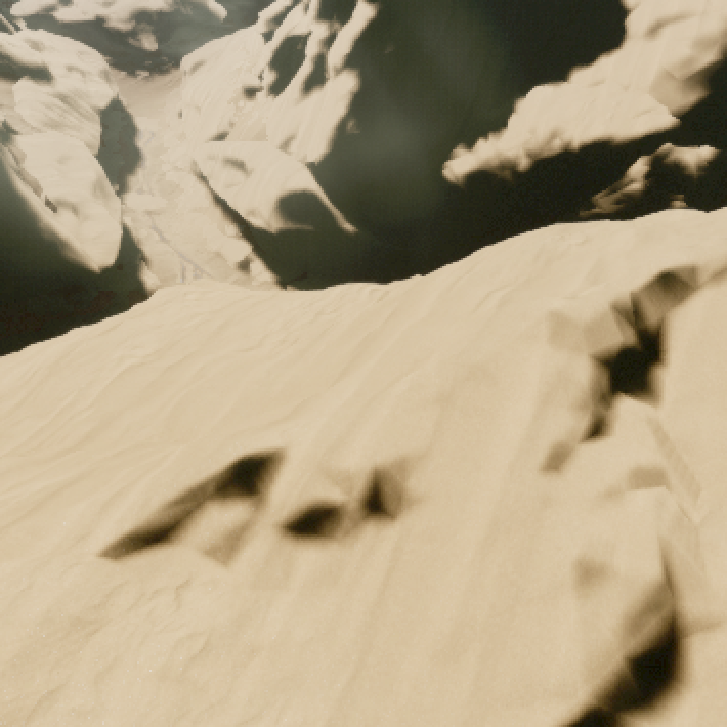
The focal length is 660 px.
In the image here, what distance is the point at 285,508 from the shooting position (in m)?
7.60

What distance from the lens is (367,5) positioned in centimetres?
3028

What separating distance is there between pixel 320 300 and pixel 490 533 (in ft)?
26.7

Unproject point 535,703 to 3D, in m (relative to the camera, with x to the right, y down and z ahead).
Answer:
(1.49, 2.91, 6.35)

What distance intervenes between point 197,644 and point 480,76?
3068cm

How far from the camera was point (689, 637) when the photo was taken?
21.6ft

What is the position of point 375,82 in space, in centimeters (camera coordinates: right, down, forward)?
(60, -1428, 3148)

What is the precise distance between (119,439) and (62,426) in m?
1.76

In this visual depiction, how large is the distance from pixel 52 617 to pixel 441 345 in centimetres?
518

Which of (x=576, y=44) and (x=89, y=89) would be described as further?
(x=89, y=89)

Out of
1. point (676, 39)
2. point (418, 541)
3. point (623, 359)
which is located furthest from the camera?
point (676, 39)

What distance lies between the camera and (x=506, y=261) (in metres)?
10.3

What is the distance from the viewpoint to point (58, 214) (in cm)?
2999

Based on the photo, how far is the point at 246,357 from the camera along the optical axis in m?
12.3

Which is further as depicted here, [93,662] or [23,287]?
[23,287]

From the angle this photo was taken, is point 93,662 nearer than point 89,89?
Yes

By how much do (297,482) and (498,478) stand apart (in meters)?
2.22

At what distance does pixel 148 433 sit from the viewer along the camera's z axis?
10.7 metres

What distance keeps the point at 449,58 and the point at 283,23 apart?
12823mm

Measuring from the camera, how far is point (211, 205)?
129 ft

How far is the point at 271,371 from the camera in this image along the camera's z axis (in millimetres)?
10972

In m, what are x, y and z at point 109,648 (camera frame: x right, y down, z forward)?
(-2.47, 2.69, 6.74)

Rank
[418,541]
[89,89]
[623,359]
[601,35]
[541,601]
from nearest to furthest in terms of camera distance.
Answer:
[541,601] → [418,541] → [623,359] → [601,35] → [89,89]
